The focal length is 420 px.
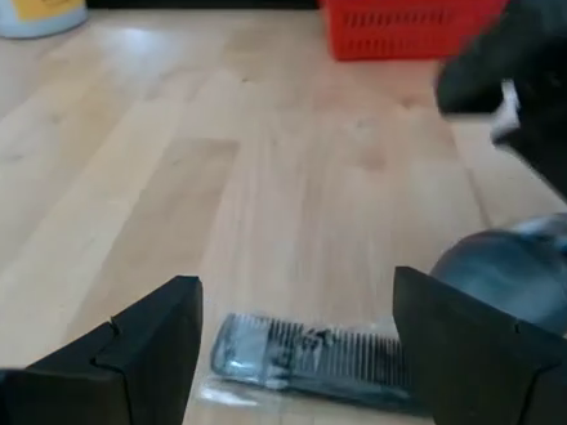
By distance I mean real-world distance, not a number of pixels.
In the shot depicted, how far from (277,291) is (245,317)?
2.0 cm

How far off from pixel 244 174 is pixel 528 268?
0.515 feet

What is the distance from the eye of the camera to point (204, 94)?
333mm

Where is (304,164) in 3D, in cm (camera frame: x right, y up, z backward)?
(1.3, 3.0, -26.2)

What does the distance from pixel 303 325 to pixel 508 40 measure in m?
0.123

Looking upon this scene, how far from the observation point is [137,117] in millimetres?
305

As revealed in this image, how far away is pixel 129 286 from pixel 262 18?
38.0cm

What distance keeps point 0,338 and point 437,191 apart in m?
0.229

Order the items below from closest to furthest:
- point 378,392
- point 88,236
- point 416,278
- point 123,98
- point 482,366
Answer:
point 482,366 → point 416,278 → point 378,392 → point 88,236 → point 123,98

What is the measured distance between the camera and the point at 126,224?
22.0 centimetres

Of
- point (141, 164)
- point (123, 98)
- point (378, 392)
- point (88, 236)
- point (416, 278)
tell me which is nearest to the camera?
point (416, 278)

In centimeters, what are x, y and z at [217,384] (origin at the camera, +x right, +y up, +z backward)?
(-2.5, -6.5, -15.6)

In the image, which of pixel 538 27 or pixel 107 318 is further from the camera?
pixel 107 318

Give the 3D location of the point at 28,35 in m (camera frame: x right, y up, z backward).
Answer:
(-0.275, 0.191, -0.429)

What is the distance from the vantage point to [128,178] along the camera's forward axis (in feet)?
0.821

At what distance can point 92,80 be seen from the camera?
355 mm

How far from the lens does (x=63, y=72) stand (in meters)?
0.367

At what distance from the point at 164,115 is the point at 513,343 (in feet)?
0.940

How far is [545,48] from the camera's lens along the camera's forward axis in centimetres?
11.3

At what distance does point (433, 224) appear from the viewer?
0.730ft

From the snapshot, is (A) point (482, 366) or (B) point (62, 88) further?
(B) point (62, 88)

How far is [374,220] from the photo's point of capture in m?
0.224
